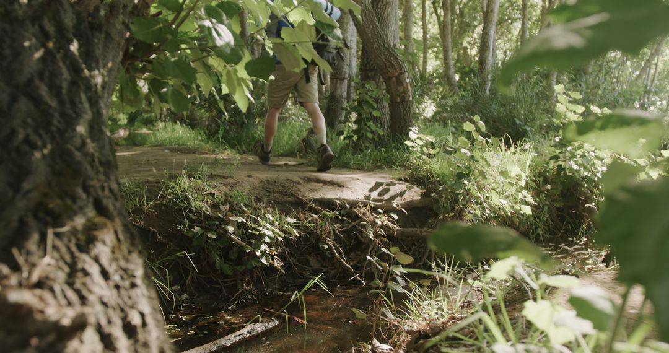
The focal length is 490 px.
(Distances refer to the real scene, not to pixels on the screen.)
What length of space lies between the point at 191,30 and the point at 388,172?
3.67 metres

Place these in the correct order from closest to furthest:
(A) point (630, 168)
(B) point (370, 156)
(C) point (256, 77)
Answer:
1. (A) point (630, 168)
2. (C) point (256, 77)
3. (B) point (370, 156)

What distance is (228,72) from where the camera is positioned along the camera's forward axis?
1893 millimetres

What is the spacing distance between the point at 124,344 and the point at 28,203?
1.05 feet

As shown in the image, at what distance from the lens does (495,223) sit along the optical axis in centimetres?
438

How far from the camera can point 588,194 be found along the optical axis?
474 cm

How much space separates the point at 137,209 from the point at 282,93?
2.08m

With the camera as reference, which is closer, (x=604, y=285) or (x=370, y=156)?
(x=604, y=285)

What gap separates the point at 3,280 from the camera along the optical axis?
0.81 meters

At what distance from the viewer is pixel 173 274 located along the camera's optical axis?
3357 mm

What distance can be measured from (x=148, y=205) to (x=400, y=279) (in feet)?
5.91

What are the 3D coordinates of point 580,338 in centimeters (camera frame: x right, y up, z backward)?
(63, -41, -126)

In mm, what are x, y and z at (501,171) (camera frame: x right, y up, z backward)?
(1410, 44, -4164)

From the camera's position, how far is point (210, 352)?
2605mm

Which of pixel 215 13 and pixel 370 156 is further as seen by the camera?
pixel 370 156

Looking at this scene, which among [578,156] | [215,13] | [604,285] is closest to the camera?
[215,13]

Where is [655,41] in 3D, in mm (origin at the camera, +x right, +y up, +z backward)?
(435, 184, -669)

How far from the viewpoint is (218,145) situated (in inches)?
285

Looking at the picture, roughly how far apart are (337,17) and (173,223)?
2.36 metres

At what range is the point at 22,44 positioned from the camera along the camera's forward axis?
106 cm

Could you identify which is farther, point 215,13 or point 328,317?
point 328,317

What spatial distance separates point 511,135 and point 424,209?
3.61 m

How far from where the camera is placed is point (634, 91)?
900 cm
